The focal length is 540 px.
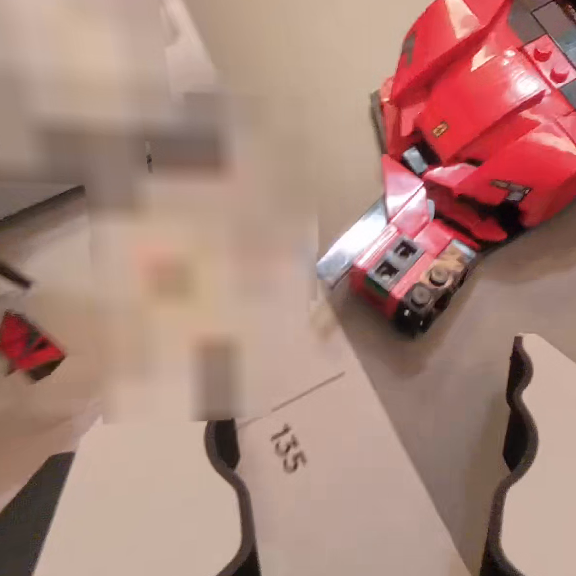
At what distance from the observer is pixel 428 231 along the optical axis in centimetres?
15.0

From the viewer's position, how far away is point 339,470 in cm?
14.6

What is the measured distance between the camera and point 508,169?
14.3 centimetres

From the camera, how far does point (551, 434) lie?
8.5cm

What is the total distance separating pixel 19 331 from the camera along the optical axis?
0.587 feet
